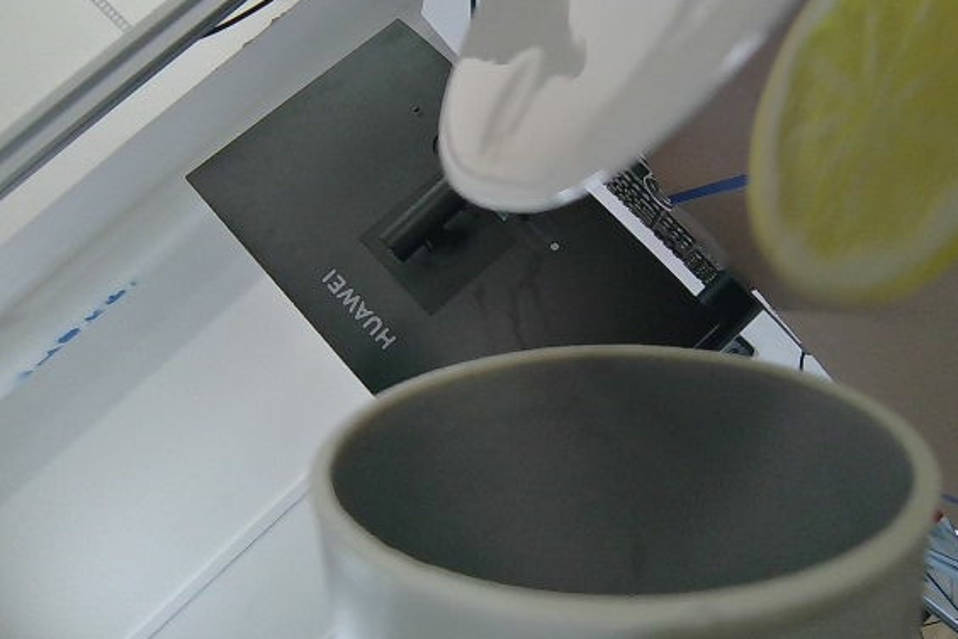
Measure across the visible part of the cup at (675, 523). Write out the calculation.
Actual size ≈ 7.7 cm
Edge pixels: (320, 523), (929, 523)
Apparent size = 929 − 320 = 609 px
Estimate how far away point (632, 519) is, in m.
0.14
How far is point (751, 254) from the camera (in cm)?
71.0
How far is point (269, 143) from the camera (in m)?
0.90
